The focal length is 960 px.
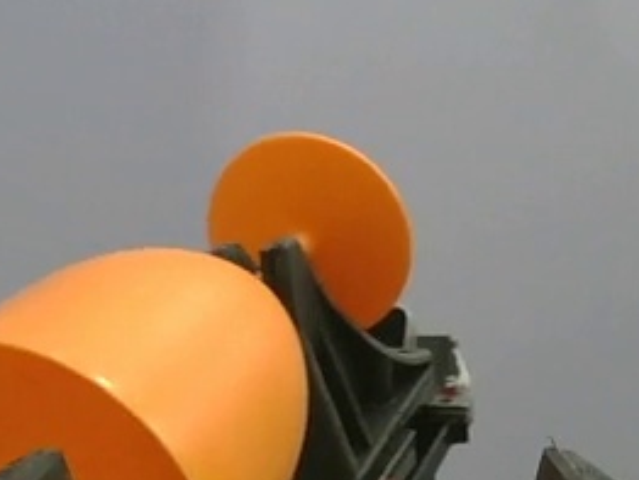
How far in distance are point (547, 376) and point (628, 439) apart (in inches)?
3.39

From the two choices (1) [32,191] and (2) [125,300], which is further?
(1) [32,191]

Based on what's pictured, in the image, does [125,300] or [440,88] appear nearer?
[125,300]

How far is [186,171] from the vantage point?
0.82 m

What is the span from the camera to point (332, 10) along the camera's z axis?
0.81 m

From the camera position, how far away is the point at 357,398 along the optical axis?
33.2cm

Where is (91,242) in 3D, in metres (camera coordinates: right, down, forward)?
(-0.195, 0.004, 0.831)

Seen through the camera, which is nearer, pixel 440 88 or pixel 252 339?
pixel 252 339

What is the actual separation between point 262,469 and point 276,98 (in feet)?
2.07

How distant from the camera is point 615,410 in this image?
779 millimetres

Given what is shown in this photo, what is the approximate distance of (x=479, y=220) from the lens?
0.79 meters

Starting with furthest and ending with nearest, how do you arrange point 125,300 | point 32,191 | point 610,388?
point 32,191
point 610,388
point 125,300

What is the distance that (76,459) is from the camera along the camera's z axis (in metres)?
0.18

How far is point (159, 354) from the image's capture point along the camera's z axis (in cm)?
19.1

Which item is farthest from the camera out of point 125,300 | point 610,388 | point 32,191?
point 32,191

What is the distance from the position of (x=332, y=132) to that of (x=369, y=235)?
49.6 centimetres

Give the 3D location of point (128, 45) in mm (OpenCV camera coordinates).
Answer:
(-159, -160, 824)

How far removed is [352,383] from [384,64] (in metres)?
0.51

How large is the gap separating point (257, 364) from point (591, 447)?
0.63 m

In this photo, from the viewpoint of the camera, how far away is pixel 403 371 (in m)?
0.35

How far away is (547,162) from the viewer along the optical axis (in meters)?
0.79

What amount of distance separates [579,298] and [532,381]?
0.08 m

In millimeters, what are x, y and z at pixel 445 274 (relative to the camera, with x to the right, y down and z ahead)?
(105, 30, 796)
